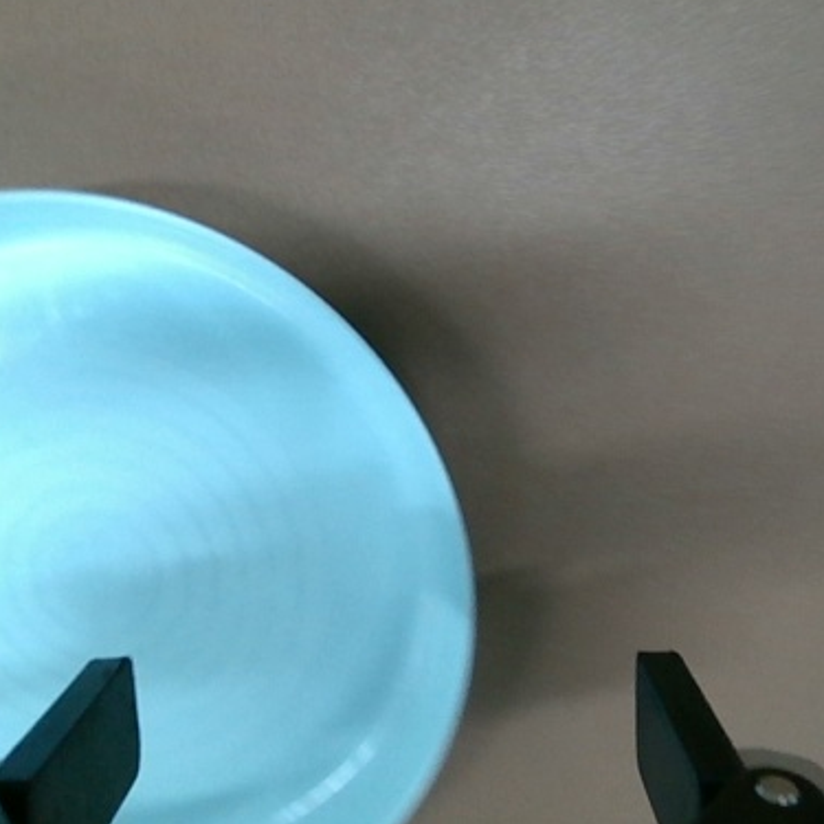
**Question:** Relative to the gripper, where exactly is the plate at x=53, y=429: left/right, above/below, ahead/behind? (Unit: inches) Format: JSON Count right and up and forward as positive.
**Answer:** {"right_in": -3.2, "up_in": 1.5, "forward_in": 1.7}

